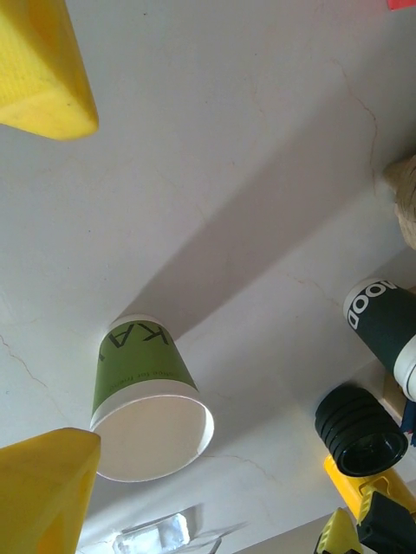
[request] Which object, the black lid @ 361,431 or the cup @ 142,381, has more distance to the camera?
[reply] The black lid.
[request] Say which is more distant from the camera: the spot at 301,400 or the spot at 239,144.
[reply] The spot at 301,400.
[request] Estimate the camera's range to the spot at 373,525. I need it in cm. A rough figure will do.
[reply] 31 centimetres.
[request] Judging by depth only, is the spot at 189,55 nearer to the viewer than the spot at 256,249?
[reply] Yes.
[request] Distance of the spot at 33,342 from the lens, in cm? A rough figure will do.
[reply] 29 centimetres.
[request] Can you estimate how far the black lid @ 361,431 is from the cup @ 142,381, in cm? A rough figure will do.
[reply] 30 centimetres.
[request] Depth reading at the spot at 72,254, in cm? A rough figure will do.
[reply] 26 centimetres.
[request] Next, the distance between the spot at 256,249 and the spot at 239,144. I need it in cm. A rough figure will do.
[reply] 9 centimetres.
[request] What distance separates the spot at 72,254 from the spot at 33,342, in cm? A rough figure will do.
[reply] 9 centimetres.
